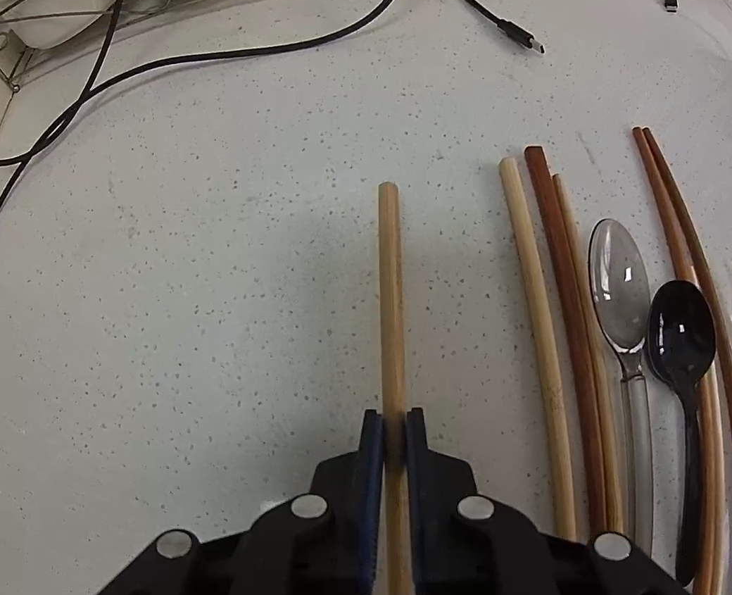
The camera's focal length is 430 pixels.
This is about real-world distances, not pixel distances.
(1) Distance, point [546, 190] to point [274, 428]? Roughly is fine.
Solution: Around 14 cm.
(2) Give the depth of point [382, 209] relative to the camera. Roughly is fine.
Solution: I'd say 16 cm.
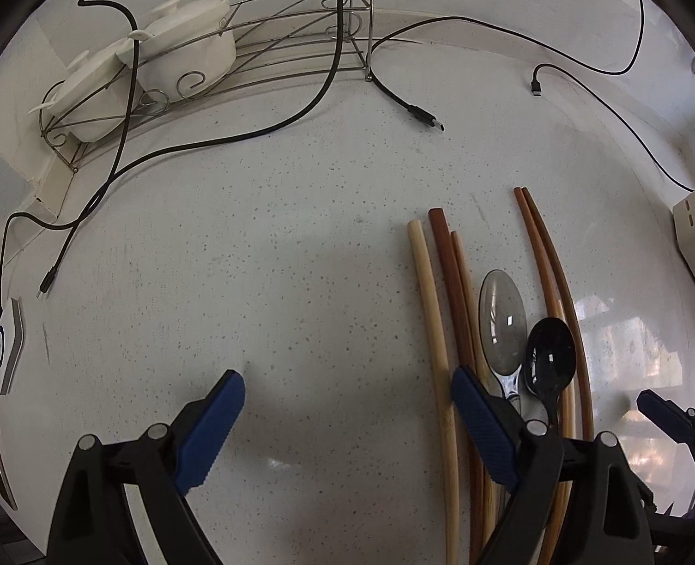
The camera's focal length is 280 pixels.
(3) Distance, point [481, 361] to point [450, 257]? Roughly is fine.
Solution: Around 5 cm.
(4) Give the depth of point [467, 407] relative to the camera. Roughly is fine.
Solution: I'd say 9 cm.
